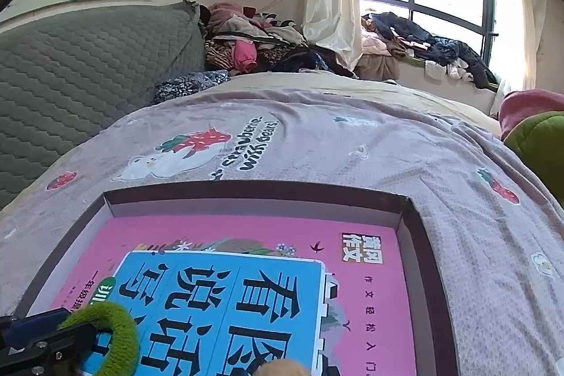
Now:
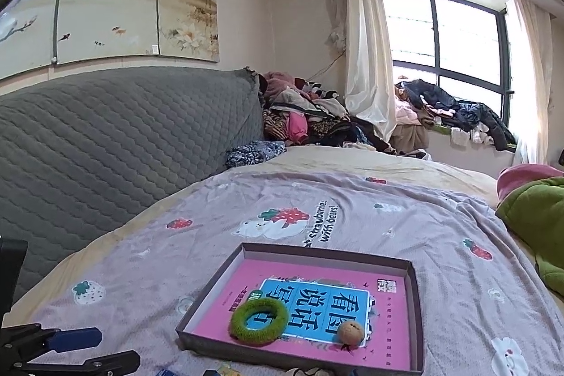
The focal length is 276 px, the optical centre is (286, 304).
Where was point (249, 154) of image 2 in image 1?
[180, 85]
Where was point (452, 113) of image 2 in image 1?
[426, 46]
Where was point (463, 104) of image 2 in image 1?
[439, 39]
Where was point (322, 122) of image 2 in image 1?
[274, 49]
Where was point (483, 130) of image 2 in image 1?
[462, 66]
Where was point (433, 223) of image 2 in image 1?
[426, 142]
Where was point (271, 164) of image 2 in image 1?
[205, 91]
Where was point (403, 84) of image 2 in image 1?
[371, 16]
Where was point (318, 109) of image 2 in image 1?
[271, 36]
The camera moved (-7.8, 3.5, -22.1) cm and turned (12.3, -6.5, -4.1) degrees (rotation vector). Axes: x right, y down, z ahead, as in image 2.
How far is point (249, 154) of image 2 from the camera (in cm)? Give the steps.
Same point in image 1: (180, 85)
Lens distortion: too large to triangulate
Estimated depth ~ 120.8 cm
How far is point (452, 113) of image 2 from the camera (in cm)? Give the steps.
Same point in image 1: (426, 46)
Lens distortion: too large to triangulate
Estimated depth ~ 185.0 cm
